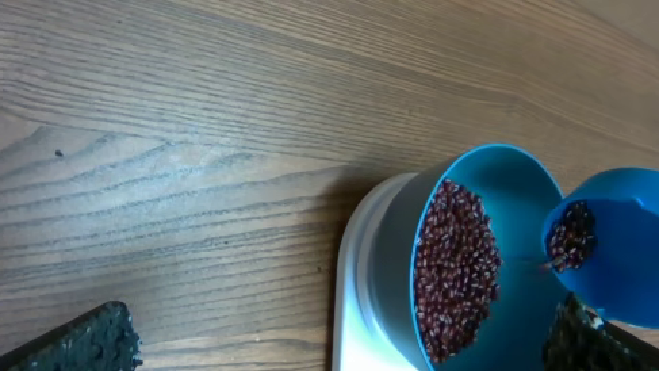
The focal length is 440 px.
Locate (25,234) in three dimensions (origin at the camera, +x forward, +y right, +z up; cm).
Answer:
(23.3, -15.6, -2.5)

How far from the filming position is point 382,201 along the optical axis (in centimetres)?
31.0

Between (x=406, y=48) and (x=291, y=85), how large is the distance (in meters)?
0.125

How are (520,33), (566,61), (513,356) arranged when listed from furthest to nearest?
1. (566,61)
2. (520,33)
3. (513,356)

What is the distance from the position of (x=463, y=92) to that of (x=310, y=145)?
0.183 metres

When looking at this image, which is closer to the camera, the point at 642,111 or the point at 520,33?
the point at 520,33

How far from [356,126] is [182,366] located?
0.206 meters

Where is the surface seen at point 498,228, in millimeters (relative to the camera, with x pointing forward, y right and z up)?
(356, 139, -35)

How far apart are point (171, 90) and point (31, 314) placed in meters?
0.143

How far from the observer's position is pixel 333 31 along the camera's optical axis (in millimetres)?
344

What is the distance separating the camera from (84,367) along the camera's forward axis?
82 mm

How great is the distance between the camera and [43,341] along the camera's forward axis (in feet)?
0.249

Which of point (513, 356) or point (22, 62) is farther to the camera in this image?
point (513, 356)

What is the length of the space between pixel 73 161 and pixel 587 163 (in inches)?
21.57

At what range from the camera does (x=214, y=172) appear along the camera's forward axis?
28.7cm

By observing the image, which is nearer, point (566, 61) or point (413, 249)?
point (413, 249)

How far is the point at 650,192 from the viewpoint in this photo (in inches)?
8.36

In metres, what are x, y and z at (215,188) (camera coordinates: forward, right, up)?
(0.286, -0.072, -0.002)

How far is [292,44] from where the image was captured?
1.065 feet

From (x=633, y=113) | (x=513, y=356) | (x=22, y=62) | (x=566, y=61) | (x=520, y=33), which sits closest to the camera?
(x=22, y=62)

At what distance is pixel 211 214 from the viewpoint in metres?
0.284

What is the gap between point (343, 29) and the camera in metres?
0.350

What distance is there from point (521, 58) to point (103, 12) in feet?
1.354
